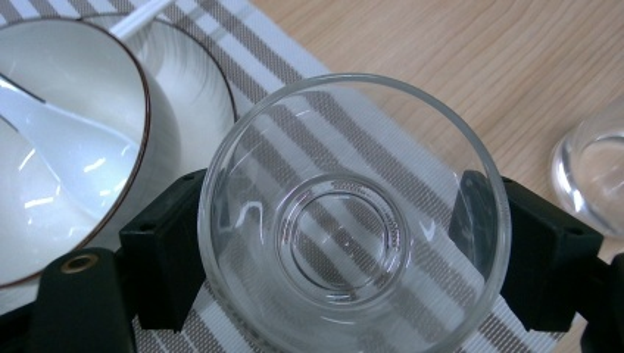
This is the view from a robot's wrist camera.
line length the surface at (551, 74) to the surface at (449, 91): 5.8 centimeters.
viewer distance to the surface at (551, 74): 18.4 centimeters.
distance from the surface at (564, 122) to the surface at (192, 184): 19.7 centimeters.
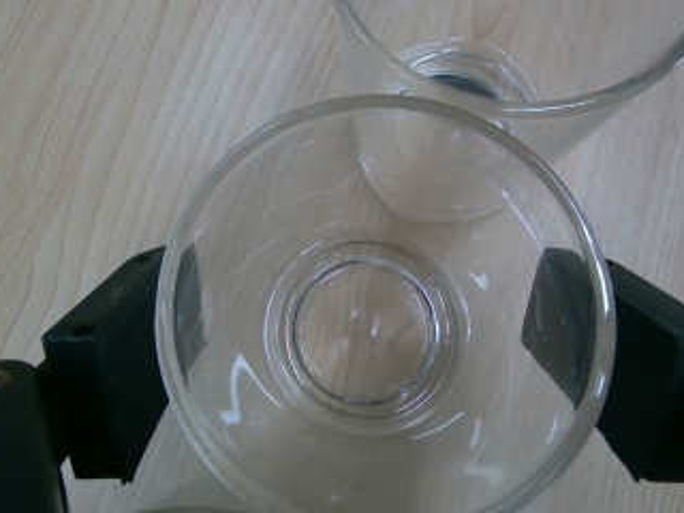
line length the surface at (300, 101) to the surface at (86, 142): 8.5 centimeters.
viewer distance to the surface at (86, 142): 17.6 centimeters.
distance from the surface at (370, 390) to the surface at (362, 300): 2.9 centimeters.
